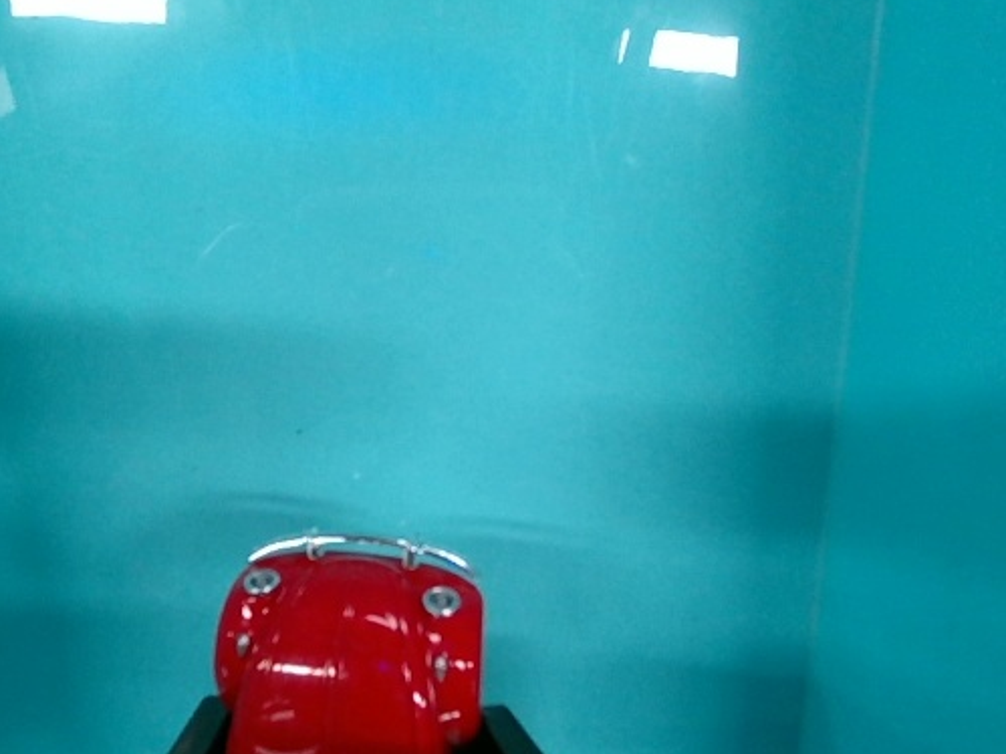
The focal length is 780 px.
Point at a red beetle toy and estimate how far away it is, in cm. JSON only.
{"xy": [351, 634], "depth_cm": 12.7}
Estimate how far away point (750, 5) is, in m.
0.16
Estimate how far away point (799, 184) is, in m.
0.17
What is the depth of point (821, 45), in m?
0.16
